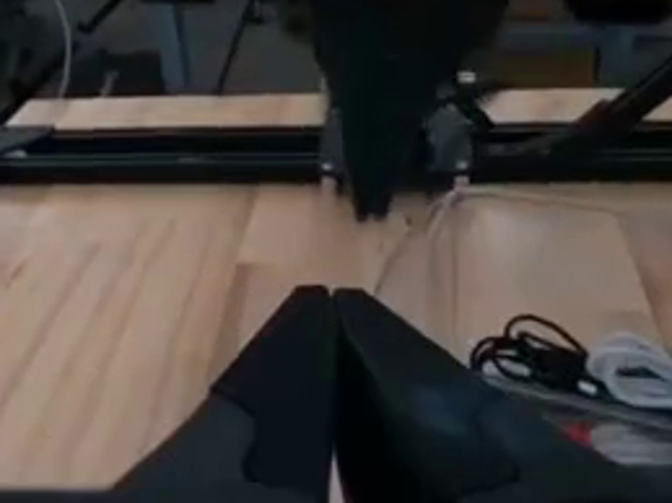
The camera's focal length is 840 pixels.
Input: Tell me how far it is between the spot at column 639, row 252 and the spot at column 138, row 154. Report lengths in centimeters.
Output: 41.9cm.
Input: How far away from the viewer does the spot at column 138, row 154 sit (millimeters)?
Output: 739mm.
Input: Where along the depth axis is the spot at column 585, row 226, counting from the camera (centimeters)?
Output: 64.1cm.
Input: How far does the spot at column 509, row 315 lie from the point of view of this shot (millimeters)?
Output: 559mm.
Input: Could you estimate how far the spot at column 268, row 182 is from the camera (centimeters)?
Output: 71.8cm.
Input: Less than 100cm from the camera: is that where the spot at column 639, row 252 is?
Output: Yep.
